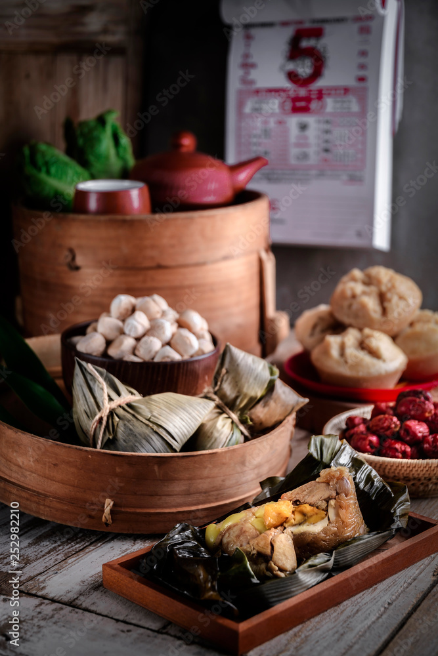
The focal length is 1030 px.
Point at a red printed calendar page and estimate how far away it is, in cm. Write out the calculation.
Location: (312, 124)
Edges: (297, 20), (332, 245)
Size in the image = √((332 - 297)² + (245 - 20)²) = 228 px
True size ≈ 28.0 cm
Depth = focal length × true size / size in the image = 1030 × 28.0 / 228 = 126.5 cm
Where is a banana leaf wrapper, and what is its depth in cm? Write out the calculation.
Location: (312, 571)
Edges: (170, 587), (402, 485)
Size in the image = √((402 - 170)² + (587 - 485)²) = 253 px
True size ≈ 16.9 cm
Depth = focal length × true size / size in the image = 1030 × 16.9 / 253 = 68.8 cm
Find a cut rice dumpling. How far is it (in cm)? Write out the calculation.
Location: (292, 525)
Edges: (212, 551), (356, 500)
Size in the image = √((356 - 212)² + (551 - 500)²) = 153 px
True size ≈ 10.4 cm
Depth = focal length × true size / size in the image = 1030 × 10.4 / 153 = 70.0 cm
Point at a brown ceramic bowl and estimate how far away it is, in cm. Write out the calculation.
Location: (144, 372)
Edges: (61, 356), (212, 378)
Size in the image = √((212 - 61)² + (378 - 356)²) = 153 px
True size ≈ 12.6 cm
Depth = focal length × true size / size in the image = 1030 × 12.6 / 153 = 84.8 cm
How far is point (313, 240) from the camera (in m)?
1.303
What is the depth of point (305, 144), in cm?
127.8
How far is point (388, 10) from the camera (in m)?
1.183
